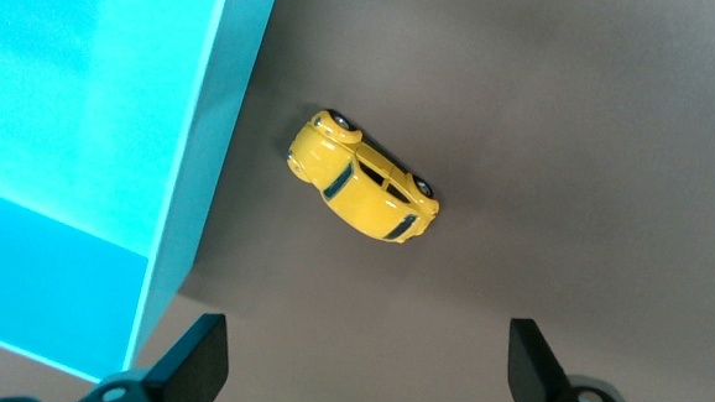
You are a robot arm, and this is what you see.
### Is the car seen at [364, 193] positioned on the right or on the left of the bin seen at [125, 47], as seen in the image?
Right.

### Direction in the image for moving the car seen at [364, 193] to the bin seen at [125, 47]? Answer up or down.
Up.

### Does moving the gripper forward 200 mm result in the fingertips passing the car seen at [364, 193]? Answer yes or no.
Yes.

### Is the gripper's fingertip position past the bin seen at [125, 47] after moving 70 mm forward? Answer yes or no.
No.

